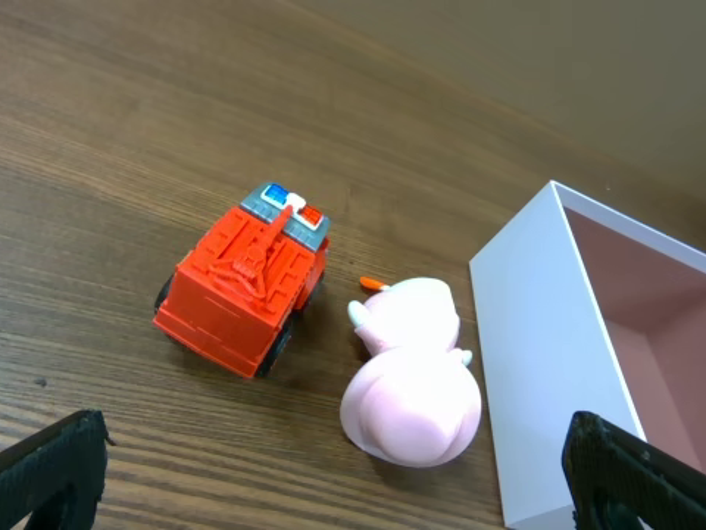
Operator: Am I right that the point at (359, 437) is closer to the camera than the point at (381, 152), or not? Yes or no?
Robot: yes
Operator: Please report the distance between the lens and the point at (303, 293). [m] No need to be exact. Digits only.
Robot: 0.23
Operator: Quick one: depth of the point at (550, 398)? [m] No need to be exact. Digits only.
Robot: 0.25
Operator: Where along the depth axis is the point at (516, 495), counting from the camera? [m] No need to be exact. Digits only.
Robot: 0.25
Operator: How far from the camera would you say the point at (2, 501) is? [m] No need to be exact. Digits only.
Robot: 0.07
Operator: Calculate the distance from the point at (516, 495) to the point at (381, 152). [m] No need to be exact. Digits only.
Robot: 0.29
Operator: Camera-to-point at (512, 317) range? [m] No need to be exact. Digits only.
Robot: 0.31
